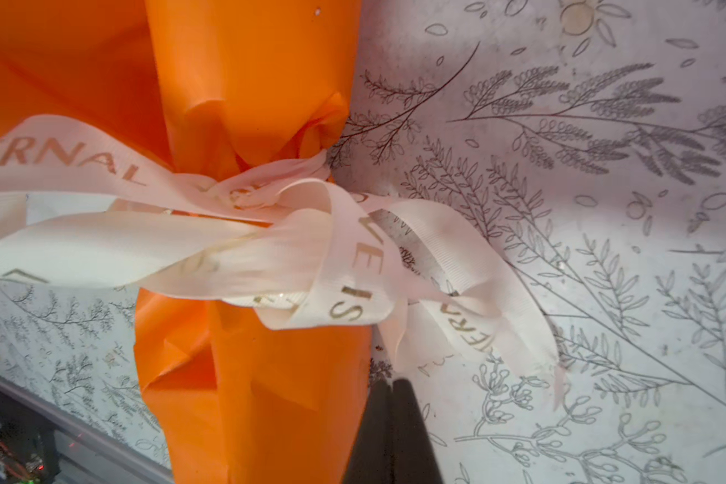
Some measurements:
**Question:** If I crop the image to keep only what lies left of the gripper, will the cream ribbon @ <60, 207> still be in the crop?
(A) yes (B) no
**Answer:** A

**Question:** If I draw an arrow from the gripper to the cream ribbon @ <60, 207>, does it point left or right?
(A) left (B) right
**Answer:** A

